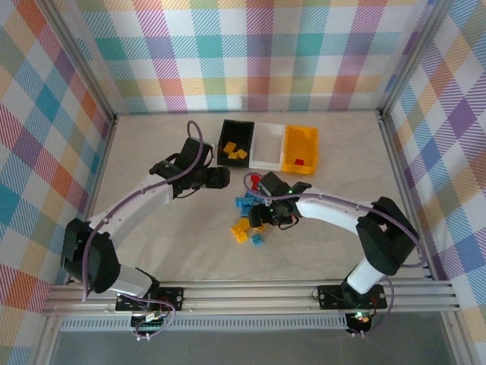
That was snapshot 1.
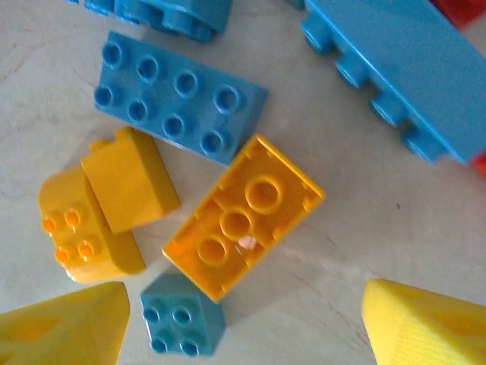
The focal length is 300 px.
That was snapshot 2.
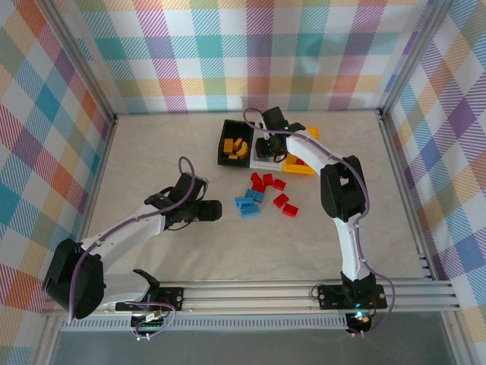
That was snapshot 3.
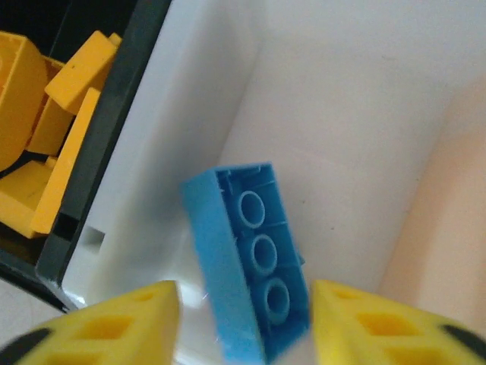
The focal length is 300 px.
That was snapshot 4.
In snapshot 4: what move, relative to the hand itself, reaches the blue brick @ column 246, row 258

0.1 cm to the right, then 0.4 cm up, then 1.3 cm forward

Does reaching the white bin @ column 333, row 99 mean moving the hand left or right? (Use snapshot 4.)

Right

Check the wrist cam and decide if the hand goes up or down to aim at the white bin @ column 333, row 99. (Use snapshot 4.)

Up

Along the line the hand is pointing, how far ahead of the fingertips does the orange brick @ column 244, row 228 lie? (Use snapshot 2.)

About 2.8 cm

